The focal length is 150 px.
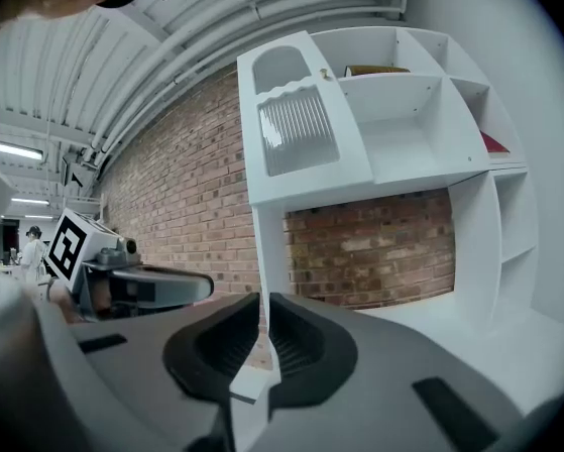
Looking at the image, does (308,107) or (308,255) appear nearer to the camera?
(308,107)

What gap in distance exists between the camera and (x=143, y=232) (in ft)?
3.304

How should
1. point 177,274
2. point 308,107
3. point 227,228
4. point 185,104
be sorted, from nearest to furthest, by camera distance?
point 177,274, point 308,107, point 227,228, point 185,104

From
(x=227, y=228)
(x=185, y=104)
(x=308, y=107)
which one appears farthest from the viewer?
(x=185, y=104)

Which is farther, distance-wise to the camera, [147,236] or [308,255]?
[147,236]

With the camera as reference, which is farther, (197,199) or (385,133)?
(197,199)

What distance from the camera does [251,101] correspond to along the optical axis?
0.379 m

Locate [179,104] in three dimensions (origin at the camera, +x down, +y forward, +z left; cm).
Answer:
(-106.2, 92.7, 87.5)

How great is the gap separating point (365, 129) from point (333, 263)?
0.573 meters

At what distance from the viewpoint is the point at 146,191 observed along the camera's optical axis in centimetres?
99.9

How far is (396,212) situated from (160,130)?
5.854ft

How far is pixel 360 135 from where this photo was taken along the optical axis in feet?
0.994

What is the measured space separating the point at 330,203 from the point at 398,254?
0.359 m

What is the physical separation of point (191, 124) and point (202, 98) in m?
0.239

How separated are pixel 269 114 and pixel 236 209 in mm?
489

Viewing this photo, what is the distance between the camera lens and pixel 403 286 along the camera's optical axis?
1.769ft

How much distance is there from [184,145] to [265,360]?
4.878ft

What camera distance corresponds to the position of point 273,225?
504 millimetres

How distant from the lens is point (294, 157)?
0.360 meters

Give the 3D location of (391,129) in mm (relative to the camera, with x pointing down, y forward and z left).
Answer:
(-387, 493, -459)

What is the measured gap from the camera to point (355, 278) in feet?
1.965

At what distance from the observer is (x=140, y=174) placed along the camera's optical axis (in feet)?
3.424

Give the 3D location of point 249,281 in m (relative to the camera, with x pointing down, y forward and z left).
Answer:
(0.284, 0.734, 0.160)
